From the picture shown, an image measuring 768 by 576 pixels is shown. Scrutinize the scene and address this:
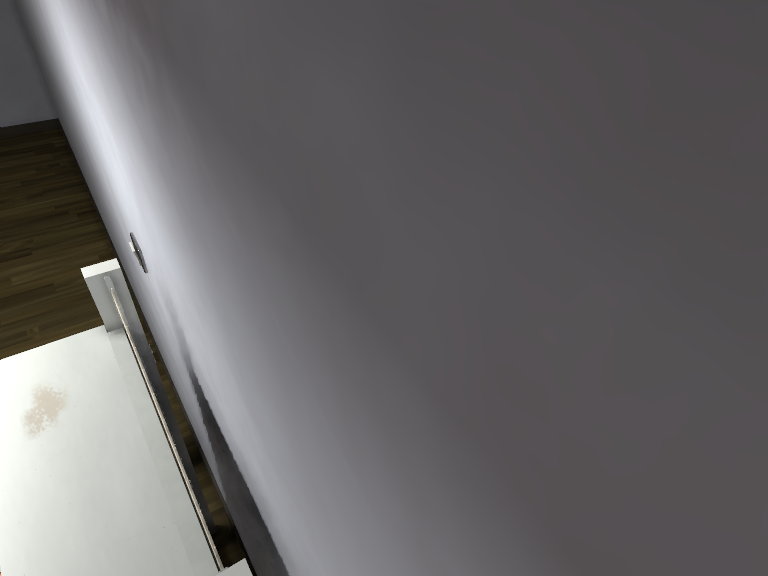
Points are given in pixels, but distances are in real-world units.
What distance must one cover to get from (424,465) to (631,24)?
0.685 feet

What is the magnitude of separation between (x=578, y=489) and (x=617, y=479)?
19 millimetres

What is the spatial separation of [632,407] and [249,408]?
24.13 inches

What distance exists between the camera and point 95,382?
1.063 m

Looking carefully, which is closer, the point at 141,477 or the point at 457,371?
the point at 457,371

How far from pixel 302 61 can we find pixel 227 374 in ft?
1.994

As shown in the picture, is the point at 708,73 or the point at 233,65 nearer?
the point at 708,73

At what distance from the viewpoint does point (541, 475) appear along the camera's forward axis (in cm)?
17.1

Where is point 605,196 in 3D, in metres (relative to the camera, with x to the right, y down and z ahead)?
(0.050, -0.021, 0.115)

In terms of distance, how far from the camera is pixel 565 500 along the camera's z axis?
16.5 cm

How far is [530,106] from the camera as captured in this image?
124 mm

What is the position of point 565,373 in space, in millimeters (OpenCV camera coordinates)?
(52, 24, 145)

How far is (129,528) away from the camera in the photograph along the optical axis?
2.850 ft

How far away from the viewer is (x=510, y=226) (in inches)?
5.66

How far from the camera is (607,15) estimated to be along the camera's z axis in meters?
0.101

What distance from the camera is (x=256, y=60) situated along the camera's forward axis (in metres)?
0.259

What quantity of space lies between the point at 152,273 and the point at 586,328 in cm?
133.8

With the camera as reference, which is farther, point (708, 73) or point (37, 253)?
point (37, 253)

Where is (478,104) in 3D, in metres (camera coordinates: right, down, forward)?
(0.026, -0.050, 0.138)

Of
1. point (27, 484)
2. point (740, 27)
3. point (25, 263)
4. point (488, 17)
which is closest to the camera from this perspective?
point (740, 27)

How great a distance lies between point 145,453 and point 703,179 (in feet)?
3.492

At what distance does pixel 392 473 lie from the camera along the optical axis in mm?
294

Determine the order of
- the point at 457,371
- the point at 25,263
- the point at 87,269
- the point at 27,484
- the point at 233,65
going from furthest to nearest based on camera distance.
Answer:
the point at 25,263, the point at 87,269, the point at 27,484, the point at 233,65, the point at 457,371
